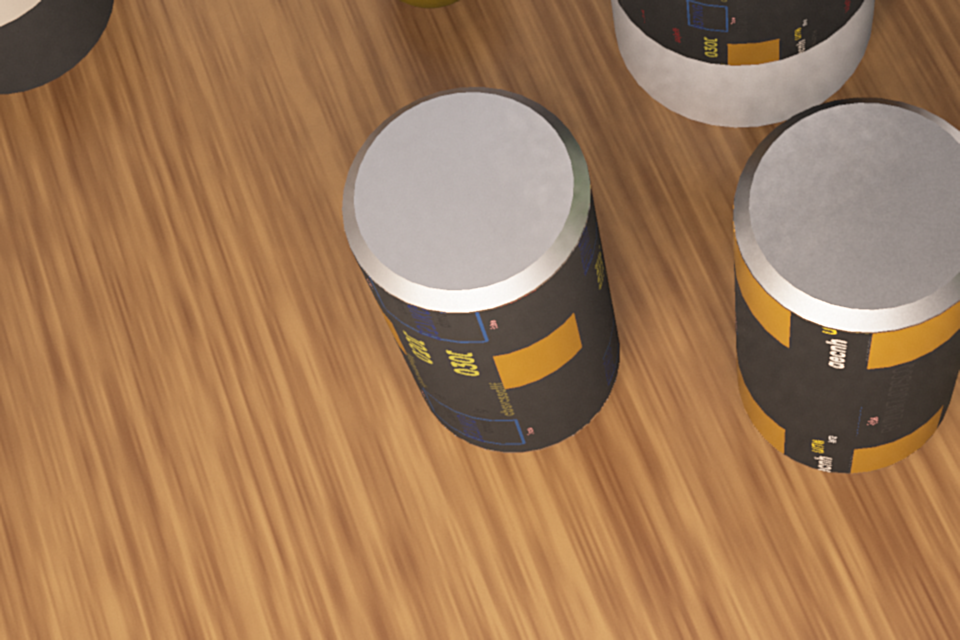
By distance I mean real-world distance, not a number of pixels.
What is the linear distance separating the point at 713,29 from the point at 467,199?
12.4 cm

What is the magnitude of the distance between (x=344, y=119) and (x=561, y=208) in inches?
7.09

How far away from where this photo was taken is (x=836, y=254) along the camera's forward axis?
0.445m

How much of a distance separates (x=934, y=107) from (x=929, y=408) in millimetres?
128

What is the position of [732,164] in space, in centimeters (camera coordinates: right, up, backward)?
(8.4, 5.2, -59.4)

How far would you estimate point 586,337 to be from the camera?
50.9cm

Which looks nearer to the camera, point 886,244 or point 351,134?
point 886,244

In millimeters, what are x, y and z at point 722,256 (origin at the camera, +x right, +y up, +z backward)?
(79, 21, -582)

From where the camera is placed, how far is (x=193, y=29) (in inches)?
25.42

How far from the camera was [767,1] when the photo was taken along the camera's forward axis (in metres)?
0.530

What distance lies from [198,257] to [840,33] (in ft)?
0.739

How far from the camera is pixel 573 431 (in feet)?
1.830

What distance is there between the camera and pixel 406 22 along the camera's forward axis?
63.4 cm

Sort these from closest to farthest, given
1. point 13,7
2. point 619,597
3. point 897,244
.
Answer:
point 897,244
point 619,597
point 13,7

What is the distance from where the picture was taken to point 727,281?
1.898ft

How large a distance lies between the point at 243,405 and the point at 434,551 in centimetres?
8.2

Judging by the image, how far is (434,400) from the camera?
542 millimetres

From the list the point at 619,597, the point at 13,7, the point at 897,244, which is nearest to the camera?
the point at 897,244

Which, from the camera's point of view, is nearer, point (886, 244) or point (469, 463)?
point (886, 244)

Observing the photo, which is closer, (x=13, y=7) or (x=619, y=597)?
(x=619, y=597)

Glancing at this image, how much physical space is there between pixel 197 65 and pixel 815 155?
266mm

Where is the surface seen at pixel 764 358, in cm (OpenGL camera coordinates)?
(7.8, -1.1, -49.1)

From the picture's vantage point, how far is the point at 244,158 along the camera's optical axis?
2.040ft
